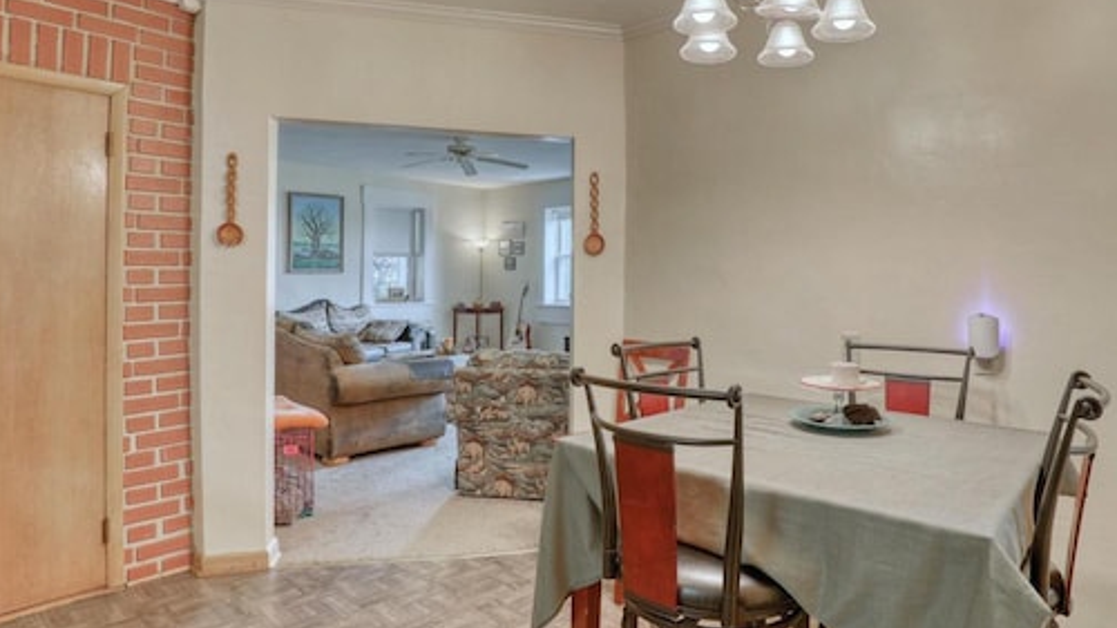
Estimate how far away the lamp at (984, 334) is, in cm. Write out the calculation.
Opposite edges: (982, 313), (985, 361)
Actual size ≈ 15.7 cm
Size in pixels = √((985 - 982)² + (361 - 313)²) = 48 px
Focal length ≈ 710 px
Distance from the camera = focal length × actual size / size in pixels = 710 × 15.7 / 48 = 232.2 cm
